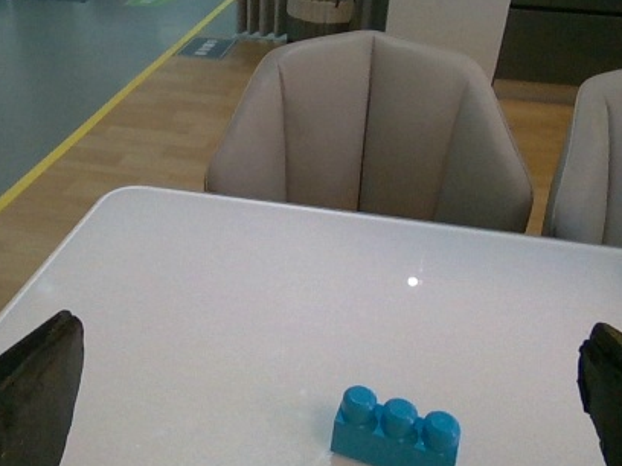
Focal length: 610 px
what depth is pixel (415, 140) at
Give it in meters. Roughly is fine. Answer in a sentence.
Pixel (415, 140) is at a depth of 0.86 meters.

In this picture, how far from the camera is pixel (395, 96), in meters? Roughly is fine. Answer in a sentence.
Pixel (395, 96) sits 0.84 meters from the camera.

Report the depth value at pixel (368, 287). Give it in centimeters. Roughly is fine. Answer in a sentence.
From the lens, pixel (368, 287) is about 70 centimeters away.

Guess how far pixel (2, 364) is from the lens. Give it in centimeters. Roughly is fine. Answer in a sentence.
From the viewpoint of this photo, pixel (2, 364) is 8 centimeters away.

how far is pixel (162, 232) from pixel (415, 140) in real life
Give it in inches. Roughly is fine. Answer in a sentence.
Taking depth into account, pixel (415, 140) and pixel (162, 232) are 14 inches apart.

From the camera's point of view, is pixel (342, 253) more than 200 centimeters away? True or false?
false

